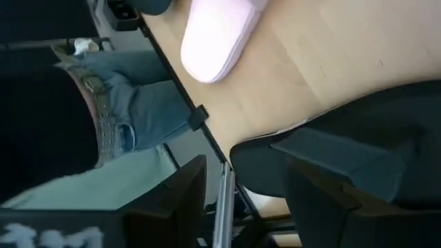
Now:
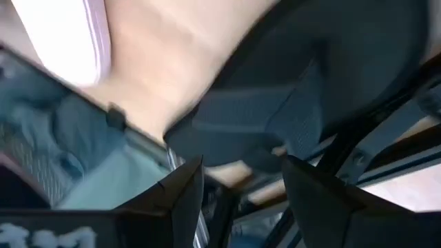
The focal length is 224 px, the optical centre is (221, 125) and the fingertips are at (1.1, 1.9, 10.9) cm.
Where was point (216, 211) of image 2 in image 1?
[241, 233]
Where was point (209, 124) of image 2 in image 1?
[292, 152]
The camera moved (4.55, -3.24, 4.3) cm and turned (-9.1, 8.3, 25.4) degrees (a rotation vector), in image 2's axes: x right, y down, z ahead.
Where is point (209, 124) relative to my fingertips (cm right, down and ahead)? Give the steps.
Match in image 1: (292, 152)
Lens distortion: small
Corrected for the turn = (292, 152) rotated by (9.1, -8.3, -25.4) degrees = (256, 92)
Parallax in x = 256 - 209 = 47 px
Pixels from centre = 256 - 221 = 35 px
Depth = (focal length * move right - pixels from centre * move ahead) / parallax = (224 * 4.55 - 35 * 4.3) / 47 = (1019.2 - 150.5) / 47 = 868.7 / 47 = 18.5 cm
Right of the camera = (x - centre x) * depth / focal length = (209 - 221) * 18.5 / 224 = -1.0 cm
Down from the camera = (y - centre y) * depth / focal length = (124 - 125) * 18.5 / 224 = -0.1 cm
Offset = (right, down, depth) - fingertips = (-1.0, -0.1, 18.5) - (1.1, 1.9, 10.9) = (-2.1, -2.0, 7.6) cm
Between the fingers? no
